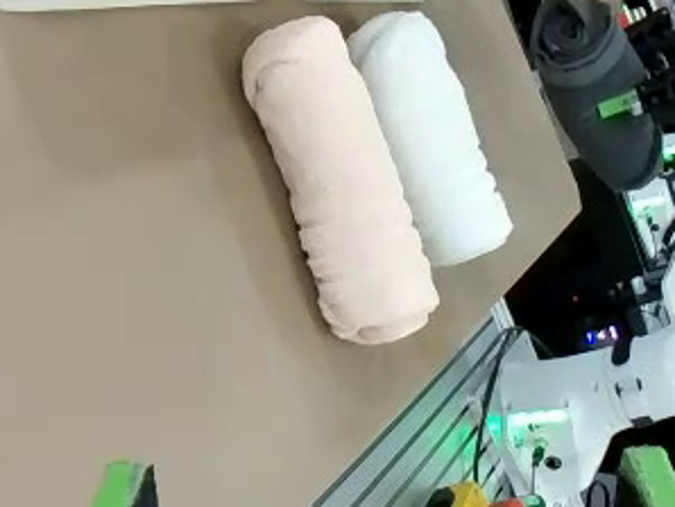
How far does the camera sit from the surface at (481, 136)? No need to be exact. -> 35 in from the camera.
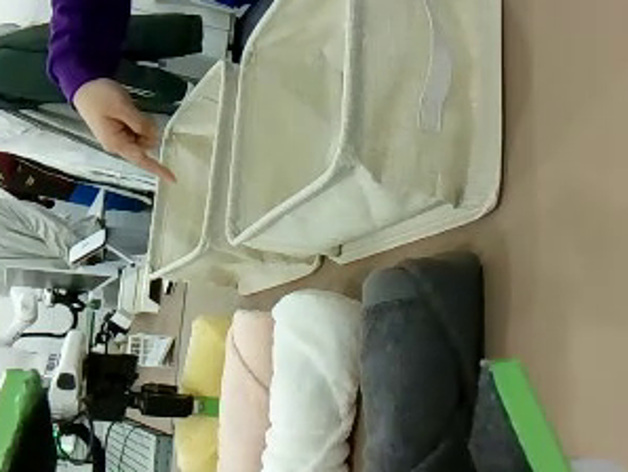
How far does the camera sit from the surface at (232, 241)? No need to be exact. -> 28 in from the camera.
